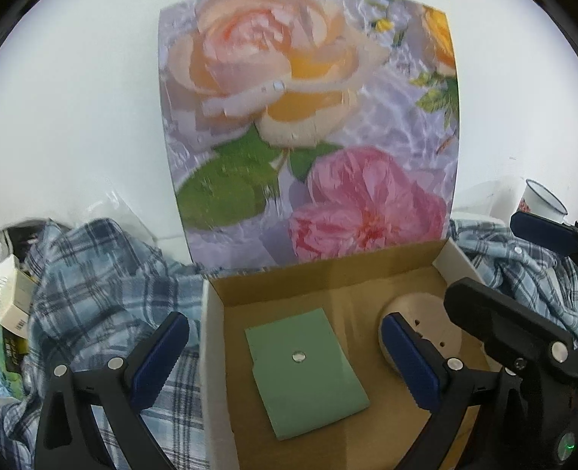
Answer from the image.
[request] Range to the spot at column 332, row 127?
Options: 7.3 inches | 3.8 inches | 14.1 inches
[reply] 7.3 inches
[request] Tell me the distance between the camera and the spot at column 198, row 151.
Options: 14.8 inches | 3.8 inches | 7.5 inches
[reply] 7.5 inches
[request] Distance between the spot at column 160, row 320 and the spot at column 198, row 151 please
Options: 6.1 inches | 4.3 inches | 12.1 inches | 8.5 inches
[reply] 6.1 inches
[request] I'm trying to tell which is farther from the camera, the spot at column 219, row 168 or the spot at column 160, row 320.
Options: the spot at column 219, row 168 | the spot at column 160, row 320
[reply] the spot at column 219, row 168
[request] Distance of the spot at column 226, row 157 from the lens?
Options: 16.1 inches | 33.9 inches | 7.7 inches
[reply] 7.7 inches
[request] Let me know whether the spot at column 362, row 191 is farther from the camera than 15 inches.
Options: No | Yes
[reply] No
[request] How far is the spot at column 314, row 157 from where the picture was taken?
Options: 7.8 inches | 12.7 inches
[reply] 7.8 inches
